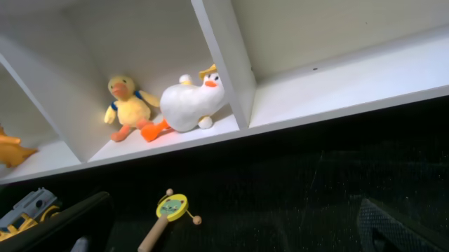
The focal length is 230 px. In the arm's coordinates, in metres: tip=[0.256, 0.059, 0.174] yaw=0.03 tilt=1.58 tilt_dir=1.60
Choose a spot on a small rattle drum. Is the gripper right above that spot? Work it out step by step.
Small rattle drum: at (172, 204)
Where the gripper would land: below the image
Offset right in the image ≈ -0.151 m
Offset up in the image ≈ 0.190 m
Image right, in the arm's axes = (cos(yaw), sin(yaw)) = (cos(0.03), sin(0.03)) = (1.000, 0.030)
Image up, in the arm's axes = (-sin(yaw), cos(yaw)) = (-0.030, 1.000)
Move = offset right × image right + offset up × image up = -0.151 × (1.000, 0.030) + 0.190 × (-0.030, 1.000) = (-0.157, 0.185) m
Goal = tip + move = (0.256, 0.059) + (-0.157, 0.185) = (0.099, 0.244) m
Length of the move = √((-0.157)² + 0.185²) = 0.243 m
Lined up (within 0.02 m)? 0.243 ≥ 0.02, so no
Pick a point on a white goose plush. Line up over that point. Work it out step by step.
White goose plush: at (191, 102)
Where the gripper would land: below the image
Offset right in the image ≈ -0.068 m
Offset up in the image ≈ 0.247 m
Image right, in the arm's axes = (cos(yaw), sin(yaw)) = (cos(0.03), sin(0.03)) = (1.000, 0.030)
Image up, in the arm's axes = (-sin(yaw), cos(yaw)) = (-0.030, 1.000)
Move = offset right × image right + offset up × image up = -0.068 × (1.000, 0.030) + 0.247 × (-0.030, 1.000) = (-0.075, 0.245) m
Goal = tip + move = (0.256, 0.059) + (-0.075, 0.245) = (0.181, 0.304) m
Length of the move = √((-0.075)² + 0.245²) = 0.256 m
Lined up before the move (within 0.02 m)? 0.256 ≥ 0.02, so no
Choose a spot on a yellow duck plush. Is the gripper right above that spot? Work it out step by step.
Yellow duck plush: at (131, 108)
Where the gripper would land: below the image
Offset right in the image ≈ -0.216 m
Offset up in the image ≈ 0.348 m
Image right, in the arm's axes = (cos(yaw), sin(yaw)) = (cos(0.03), sin(0.03)) = (1.000, 0.030)
Image up, in the arm's axes = (-sin(yaw), cos(yaw)) = (-0.030, 1.000)
Move = offset right × image right + offset up × image up = -0.216 × (1.000, 0.030) + 0.348 × (-0.030, 1.000) = (-0.226, 0.342) m
Goal = tip + move = (0.256, 0.059) + (-0.226, 0.342) = (0.030, 0.401) m
Length of the move = √((-0.226)² + 0.342²) = 0.410 m
Lined up (within 0.02 m)? 0.410 ≥ 0.02, so no
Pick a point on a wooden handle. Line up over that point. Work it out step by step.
Wooden handle: at (150, 240)
Where the gripper would land: below the image
Offset right in the image ≈ -0.166 m
Offset up in the image ≈ 0.125 m
Image right, in the arm's axes = (cos(yaw), sin(yaw)) = (cos(0.03), sin(0.03)) = (1.000, 0.030)
Image up, in the arm's axes = (-sin(yaw), cos(yaw)) = (-0.030, 1.000)
Move = offset right × image right + offset up × image up = -0.166 × (1.000, 0.030) + 0.125 × (-0.030, 1.000) = (-0.170, 0.120) m
Goal = tip + move = (0.256, 0.059) + (-0.170, 0.120) = (0.086, 0.179) m
Length of the move = √((-0.170)² + 0.120²) = 0.208 m
Lined up before the move (within 0.02 m)? 0.208 ≥ 0.02, so no
